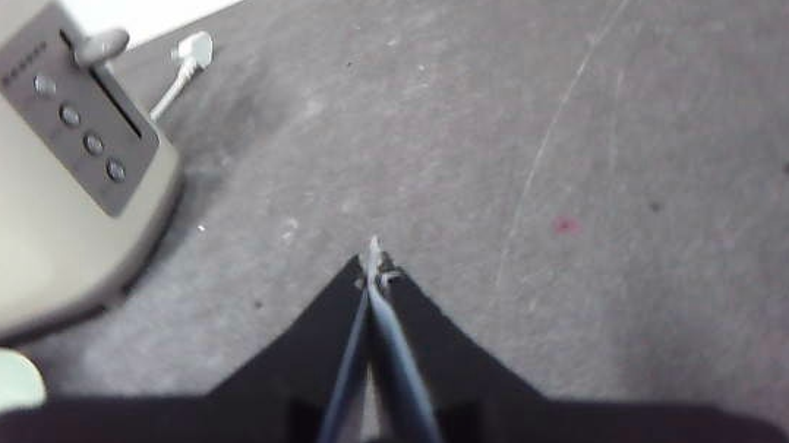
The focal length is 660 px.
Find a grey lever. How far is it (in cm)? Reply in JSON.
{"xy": [101, 47], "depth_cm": 39.0}
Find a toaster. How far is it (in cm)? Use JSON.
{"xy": [40, 179], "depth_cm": 35.5}
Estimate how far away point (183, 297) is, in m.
0.38
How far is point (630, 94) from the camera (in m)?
0.35
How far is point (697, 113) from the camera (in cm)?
31.5
